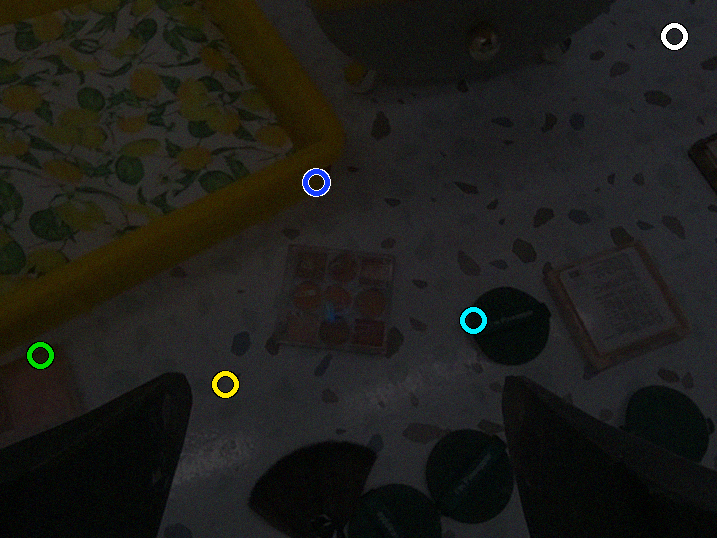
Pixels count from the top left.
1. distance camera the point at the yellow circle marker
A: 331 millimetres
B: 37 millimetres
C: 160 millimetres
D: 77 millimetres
A
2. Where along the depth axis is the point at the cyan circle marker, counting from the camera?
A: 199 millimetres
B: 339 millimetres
B
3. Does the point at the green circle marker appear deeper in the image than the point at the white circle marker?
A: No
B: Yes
A
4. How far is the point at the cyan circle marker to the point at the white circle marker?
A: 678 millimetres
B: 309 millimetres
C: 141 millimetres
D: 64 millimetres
B
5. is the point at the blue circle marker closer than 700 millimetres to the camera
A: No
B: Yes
B
